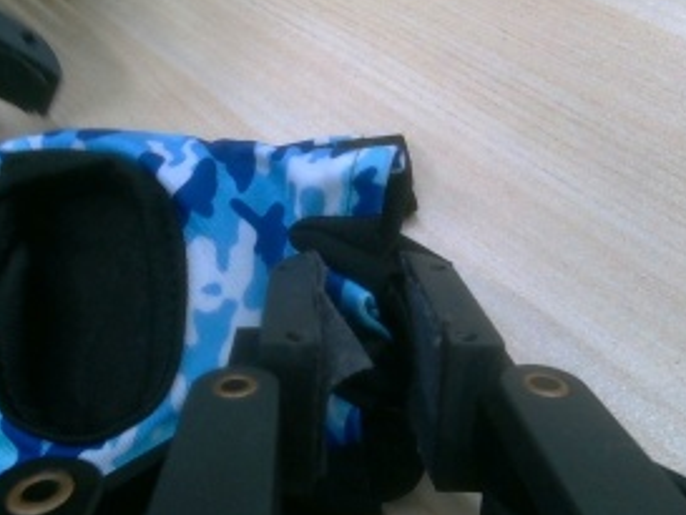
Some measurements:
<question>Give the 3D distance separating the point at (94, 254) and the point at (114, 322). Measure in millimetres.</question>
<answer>13 mm</answer>
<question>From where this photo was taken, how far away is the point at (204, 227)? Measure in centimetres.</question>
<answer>Roughly 9.3 cm from the viewpoint.</answer>
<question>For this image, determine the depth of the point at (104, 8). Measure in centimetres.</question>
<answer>It's 17.7 cm away.</answer>
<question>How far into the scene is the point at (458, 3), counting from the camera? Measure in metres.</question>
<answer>The camera is 0.152 m from the point at (458, 3).</answer>
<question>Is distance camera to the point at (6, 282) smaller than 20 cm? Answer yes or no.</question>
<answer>yes</answer>
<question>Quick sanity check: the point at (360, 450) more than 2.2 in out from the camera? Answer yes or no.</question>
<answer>yes</answer>
